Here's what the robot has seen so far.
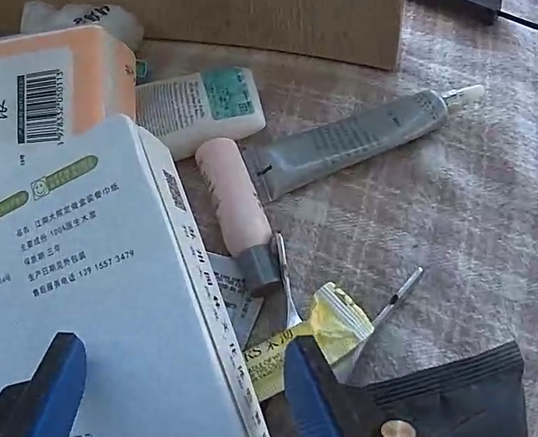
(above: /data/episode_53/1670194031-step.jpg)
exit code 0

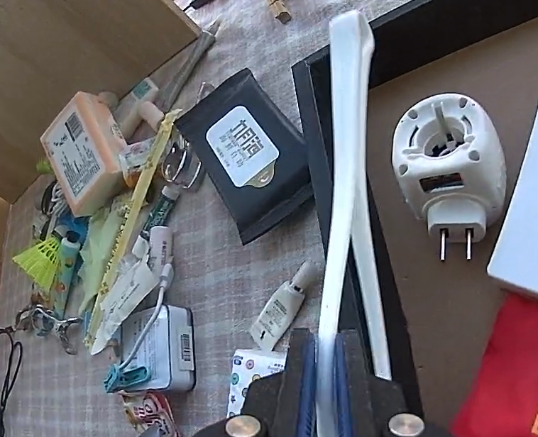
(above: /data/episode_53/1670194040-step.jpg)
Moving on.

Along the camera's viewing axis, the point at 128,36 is 0.470 m out.
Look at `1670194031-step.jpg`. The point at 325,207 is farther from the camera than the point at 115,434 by 0.093 m.
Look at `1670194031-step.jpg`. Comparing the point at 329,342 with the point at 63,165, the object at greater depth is the point at 329,342.
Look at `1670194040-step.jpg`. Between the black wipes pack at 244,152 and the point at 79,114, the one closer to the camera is the black wipes pack at 244,152.
